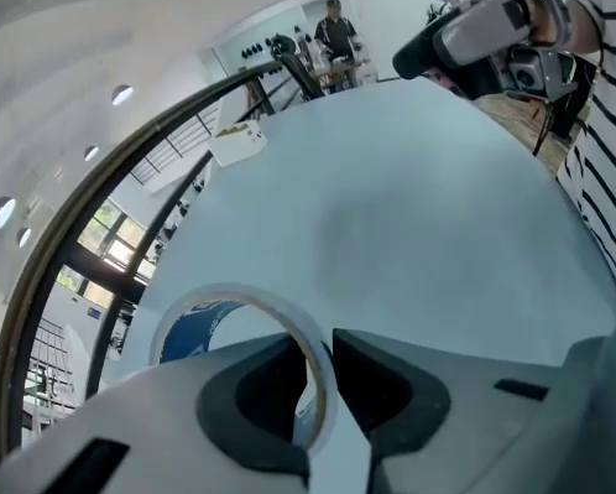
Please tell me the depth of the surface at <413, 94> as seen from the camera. approx. 45.1 cm
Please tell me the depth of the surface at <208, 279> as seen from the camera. approx. 30.9 cm
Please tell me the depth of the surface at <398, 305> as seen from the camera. approx. 17.7 cm
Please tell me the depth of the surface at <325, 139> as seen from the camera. approx. 43.9 cm
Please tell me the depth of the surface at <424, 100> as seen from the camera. approx. 40.4 cm
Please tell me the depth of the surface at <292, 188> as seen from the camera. approx. 36.2 cm
